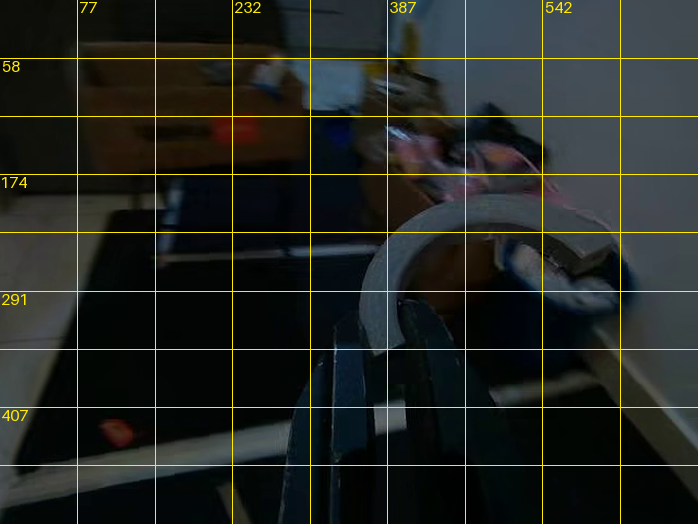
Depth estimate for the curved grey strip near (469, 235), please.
108 mm
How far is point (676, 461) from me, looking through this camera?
907 mm
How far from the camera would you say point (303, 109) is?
987 mm
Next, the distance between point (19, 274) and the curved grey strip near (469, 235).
1458 mm
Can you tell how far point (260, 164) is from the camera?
1045 mm
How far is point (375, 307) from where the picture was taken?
98 mm
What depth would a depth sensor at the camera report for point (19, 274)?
1219 mm
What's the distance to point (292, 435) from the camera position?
76 mm
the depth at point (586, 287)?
926 mm
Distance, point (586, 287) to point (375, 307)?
962 mm
